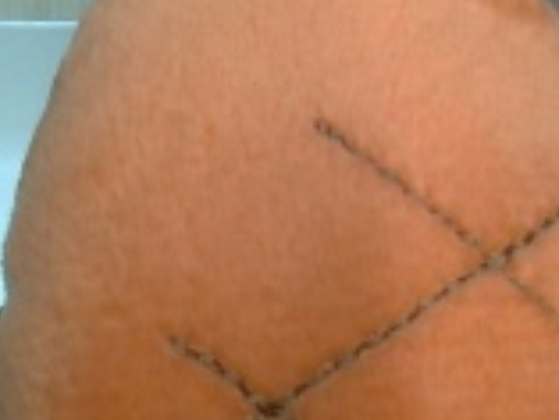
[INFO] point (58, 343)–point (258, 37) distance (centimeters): 3.2
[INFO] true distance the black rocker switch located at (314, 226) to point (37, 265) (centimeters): No black rocker switch visible
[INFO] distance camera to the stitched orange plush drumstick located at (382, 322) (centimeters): 6.3
